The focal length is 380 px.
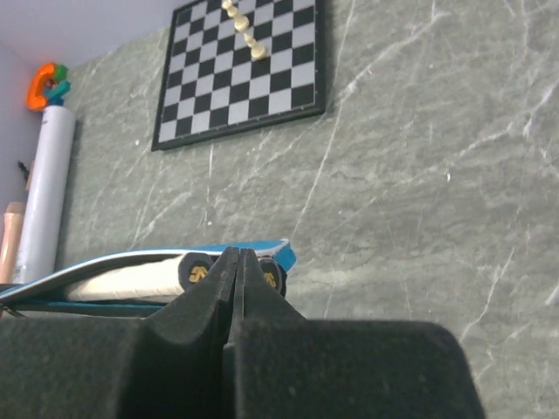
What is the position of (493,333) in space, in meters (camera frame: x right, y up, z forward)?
(0.208, -0.121, 0.383)

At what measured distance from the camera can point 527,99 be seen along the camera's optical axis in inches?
17.04

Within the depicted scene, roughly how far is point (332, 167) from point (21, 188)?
76.0cm

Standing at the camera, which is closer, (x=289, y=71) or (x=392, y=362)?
(x=392, y=362)

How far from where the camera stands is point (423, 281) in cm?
42.4

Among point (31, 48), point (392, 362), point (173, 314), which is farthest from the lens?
point (31, 48)

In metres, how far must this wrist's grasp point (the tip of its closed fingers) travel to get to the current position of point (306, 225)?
0.358

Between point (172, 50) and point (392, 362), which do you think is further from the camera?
point (172, 50)

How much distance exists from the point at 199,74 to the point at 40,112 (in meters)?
0.534

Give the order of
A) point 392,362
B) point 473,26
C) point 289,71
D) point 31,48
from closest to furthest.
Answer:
point 392,362, point 473,26, point 289,71, point 31,48

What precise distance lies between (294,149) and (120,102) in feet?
1.450

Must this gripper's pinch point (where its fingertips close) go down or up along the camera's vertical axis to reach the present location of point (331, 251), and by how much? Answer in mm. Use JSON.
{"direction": "down", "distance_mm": 35}

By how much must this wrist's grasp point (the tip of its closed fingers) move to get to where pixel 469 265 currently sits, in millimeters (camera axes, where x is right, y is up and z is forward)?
(214, -41, 260)

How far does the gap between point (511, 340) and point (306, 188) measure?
28.0cm

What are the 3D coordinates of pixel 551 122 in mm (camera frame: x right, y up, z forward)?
(285, 92, 416)

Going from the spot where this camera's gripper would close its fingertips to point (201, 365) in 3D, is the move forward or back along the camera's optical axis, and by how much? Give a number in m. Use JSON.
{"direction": "back", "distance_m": 0.099}

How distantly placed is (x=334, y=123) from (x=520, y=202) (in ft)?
0.783

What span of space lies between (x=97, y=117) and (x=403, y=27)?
2.049ft

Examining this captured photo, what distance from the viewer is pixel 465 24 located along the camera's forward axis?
490mm

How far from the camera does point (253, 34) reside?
62.0 cm

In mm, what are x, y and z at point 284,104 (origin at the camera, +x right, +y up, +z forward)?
(6, 153, 552)

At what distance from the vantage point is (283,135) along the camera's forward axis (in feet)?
1.839

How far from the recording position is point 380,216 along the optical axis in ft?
1.524

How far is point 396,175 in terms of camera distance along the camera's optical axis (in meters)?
0.471

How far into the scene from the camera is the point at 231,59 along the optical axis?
2.053 ft

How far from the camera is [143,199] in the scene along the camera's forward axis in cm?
65.2

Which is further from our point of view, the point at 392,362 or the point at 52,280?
the point at 52,280
